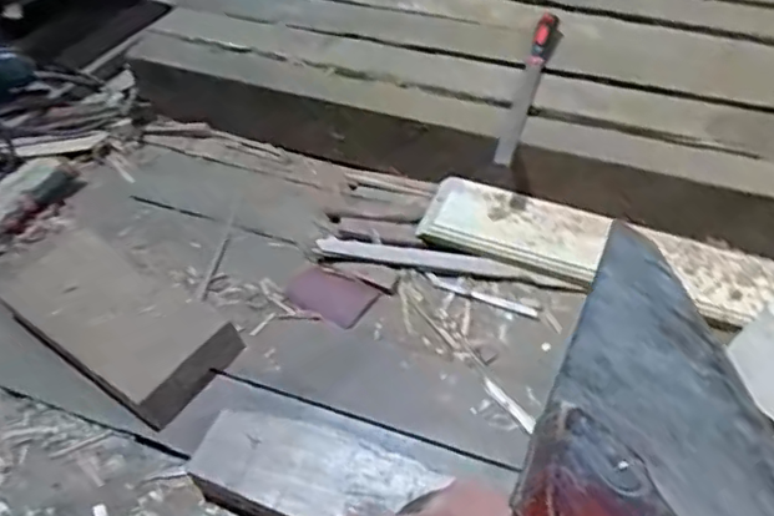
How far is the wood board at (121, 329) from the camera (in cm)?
89.1
